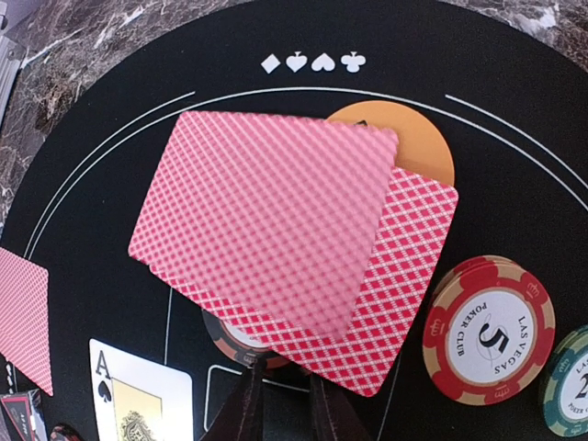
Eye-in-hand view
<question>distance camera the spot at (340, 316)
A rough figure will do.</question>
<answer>about 8 centimetres</answer>
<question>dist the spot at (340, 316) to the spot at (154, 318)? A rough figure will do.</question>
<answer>about 8 centimetres</answer>
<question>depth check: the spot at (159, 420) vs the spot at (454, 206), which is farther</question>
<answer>the spot at (159, 420)</answer>
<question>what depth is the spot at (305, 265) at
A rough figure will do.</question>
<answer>about 9 centimetres</answer>
